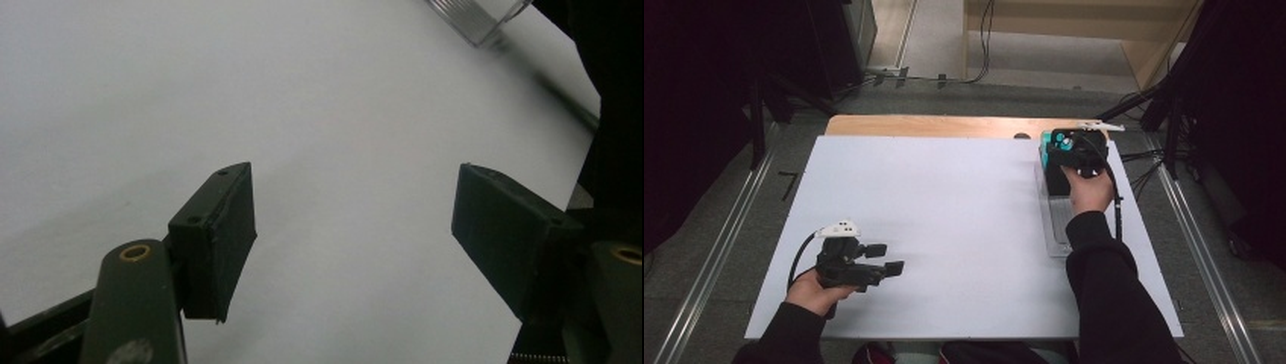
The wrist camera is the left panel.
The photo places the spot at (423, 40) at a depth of 30.8cm.
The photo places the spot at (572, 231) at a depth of 7.0cm.
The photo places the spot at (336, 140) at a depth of 20.9cm.
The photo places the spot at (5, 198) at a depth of 12.8cm.
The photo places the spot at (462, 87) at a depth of 29.7cm.
